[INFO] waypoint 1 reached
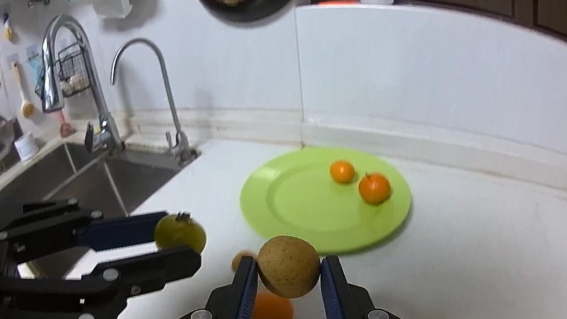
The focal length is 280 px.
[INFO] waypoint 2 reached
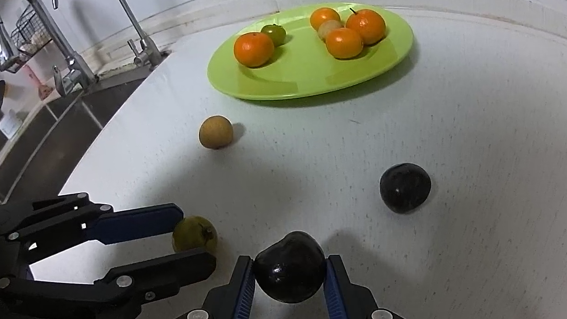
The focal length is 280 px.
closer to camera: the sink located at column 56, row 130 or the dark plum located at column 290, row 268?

dark plum

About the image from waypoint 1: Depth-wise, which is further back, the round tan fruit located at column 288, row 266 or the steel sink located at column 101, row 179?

steel sink

